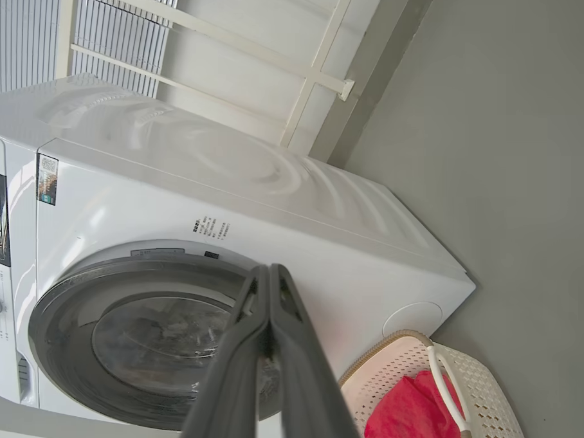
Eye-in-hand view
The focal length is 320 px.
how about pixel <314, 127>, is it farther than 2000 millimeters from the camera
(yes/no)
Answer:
No
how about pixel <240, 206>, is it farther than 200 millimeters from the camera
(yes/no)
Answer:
Yes
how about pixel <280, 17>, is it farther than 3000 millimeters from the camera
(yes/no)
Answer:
No
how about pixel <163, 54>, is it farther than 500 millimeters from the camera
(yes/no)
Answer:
Yes
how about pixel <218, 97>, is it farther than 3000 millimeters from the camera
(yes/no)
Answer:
No
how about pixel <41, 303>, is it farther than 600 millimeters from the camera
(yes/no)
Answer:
No
